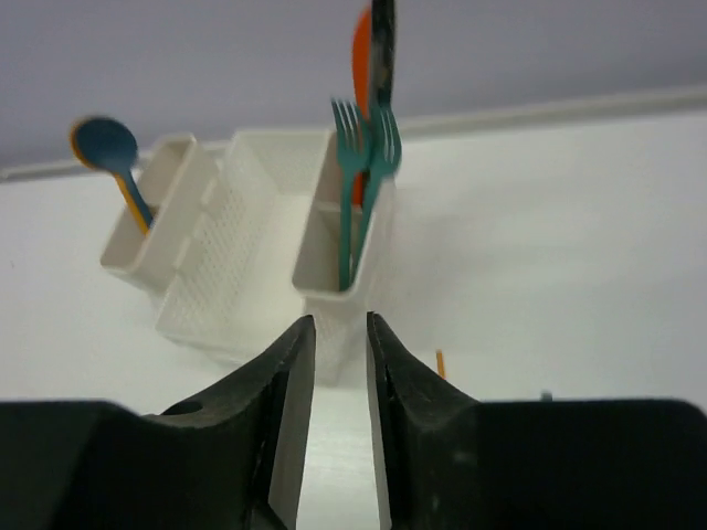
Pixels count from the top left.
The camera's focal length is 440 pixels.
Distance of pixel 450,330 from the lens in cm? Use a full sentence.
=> Pixel 450,330 appears at a camera distance of 37.5 centimetres.
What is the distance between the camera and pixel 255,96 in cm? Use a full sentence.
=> Pixel 255,96 lies at roughly 48.5 centimetres from the camera.
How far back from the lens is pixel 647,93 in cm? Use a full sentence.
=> The camera sees pixel 647,93 at a depth of 43.6 centimetres.
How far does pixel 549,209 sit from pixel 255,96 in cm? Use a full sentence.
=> Going straight from pixel 255,96 to pixel 549,209 covers 33.2 centimetres.
